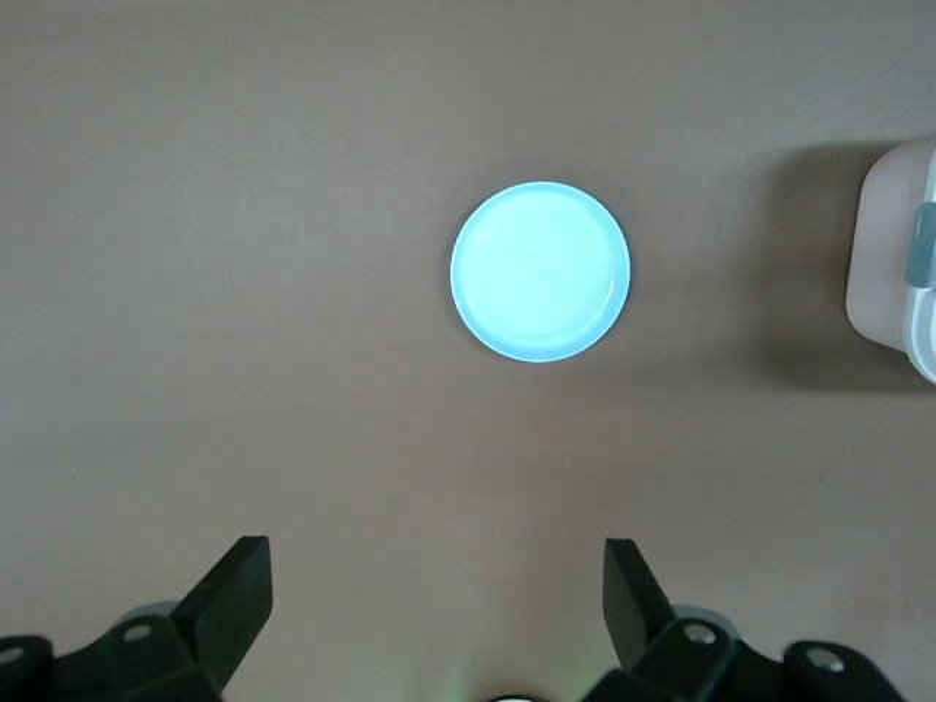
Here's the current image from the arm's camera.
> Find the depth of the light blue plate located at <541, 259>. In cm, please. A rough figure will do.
60
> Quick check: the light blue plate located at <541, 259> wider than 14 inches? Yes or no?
No.
